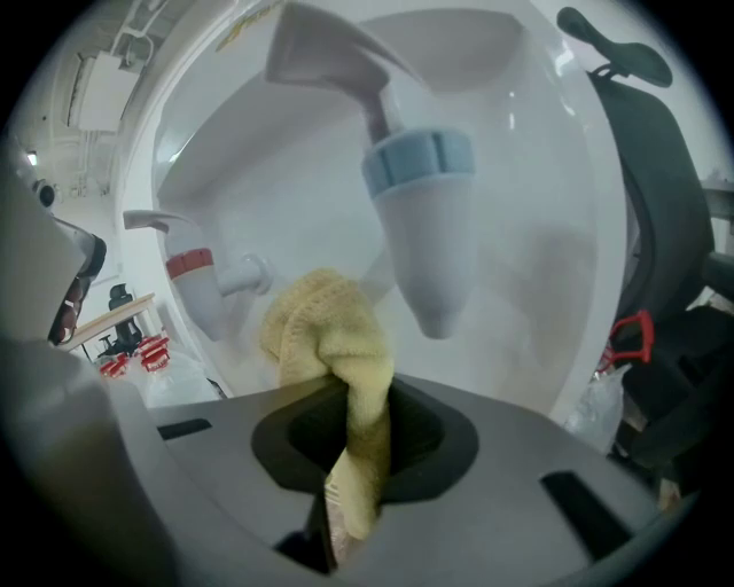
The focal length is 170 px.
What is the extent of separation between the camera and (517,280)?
0.239 ft

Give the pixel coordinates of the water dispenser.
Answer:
[552,265]

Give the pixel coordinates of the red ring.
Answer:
(190, 263)

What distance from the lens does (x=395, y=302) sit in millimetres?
91

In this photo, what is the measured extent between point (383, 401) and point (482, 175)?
0.125 metres

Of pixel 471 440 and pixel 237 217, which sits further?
pixel 237 217

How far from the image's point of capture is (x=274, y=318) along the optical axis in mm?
97

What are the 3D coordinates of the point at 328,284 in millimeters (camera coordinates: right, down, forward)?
(-22, -4, 95)

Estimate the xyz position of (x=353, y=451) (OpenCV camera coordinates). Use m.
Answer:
(-0.009, 0.099, 0.085)

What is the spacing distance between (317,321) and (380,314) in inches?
1.36

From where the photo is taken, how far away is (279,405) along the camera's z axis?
0.201 feet

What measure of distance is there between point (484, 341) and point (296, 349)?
0.349 feet

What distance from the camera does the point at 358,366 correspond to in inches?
3.41

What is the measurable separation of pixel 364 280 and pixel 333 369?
0.052 metres

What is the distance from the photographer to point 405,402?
76 mm

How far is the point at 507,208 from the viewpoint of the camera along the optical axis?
0.210 feet

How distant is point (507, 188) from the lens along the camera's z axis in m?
0.061

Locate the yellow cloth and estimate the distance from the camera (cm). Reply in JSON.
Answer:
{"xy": [326, 334], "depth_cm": 9.1}

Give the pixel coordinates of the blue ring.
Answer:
(419, 172)

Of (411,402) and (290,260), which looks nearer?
(411,402)
